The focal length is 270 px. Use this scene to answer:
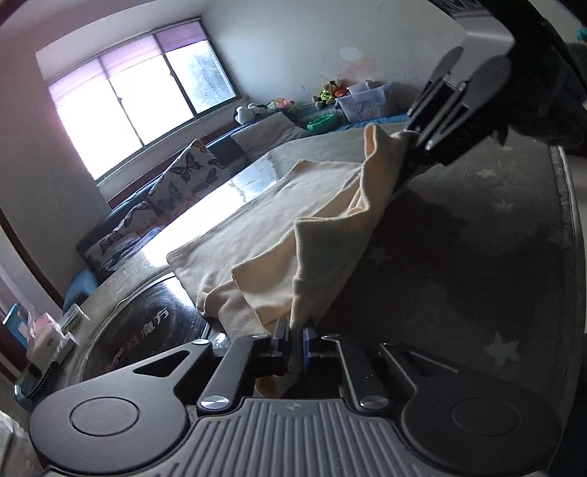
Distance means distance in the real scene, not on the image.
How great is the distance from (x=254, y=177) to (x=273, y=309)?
0.459 meters

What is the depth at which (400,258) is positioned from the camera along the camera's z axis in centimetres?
18.9

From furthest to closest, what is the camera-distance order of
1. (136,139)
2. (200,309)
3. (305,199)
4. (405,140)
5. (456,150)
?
(136,139) → (305,199) → (200,309) → (405,140) → (456,150)

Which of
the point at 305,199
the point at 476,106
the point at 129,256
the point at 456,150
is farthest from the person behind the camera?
the point at 129,256

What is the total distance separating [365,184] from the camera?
0.157m

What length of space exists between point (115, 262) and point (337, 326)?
5.534ft

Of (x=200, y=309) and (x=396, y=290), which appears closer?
(x=396, y=290)

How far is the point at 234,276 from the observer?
0.213 meters

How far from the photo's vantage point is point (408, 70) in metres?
1.577

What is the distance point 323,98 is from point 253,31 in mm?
1145

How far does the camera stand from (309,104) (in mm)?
2331

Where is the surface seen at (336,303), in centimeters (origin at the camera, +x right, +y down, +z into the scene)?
(2.8, 3.1, 18.2)

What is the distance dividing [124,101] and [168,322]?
2.970 m

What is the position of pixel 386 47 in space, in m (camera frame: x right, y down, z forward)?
(0.691, -1.605, 1.532)

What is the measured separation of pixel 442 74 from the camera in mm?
160

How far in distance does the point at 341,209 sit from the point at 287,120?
2380mm

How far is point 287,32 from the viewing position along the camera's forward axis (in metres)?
1.907

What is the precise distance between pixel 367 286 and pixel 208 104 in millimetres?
3284

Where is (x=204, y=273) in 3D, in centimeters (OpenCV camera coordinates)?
(-10.4, 1.7, 29.9)

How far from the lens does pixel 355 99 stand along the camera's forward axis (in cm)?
181.0

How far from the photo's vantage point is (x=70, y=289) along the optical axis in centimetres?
118.0

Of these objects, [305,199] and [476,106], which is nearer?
[476,106]

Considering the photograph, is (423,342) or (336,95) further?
(336,95)
